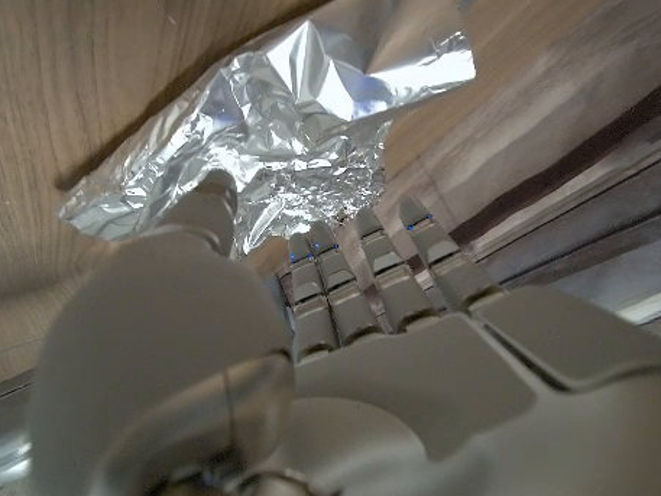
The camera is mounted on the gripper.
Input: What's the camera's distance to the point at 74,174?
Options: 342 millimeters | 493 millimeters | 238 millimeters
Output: 238 millimeters
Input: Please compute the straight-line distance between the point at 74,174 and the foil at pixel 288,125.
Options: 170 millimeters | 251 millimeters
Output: 170 millimeters
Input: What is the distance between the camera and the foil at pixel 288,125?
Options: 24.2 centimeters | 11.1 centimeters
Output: 24.2 centimeters
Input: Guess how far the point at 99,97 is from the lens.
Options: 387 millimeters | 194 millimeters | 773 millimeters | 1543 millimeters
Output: 194 millimeters
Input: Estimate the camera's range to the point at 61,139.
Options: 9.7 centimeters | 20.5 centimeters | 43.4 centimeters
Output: 20.5 centimeters
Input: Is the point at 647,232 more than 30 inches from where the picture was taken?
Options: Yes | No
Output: No
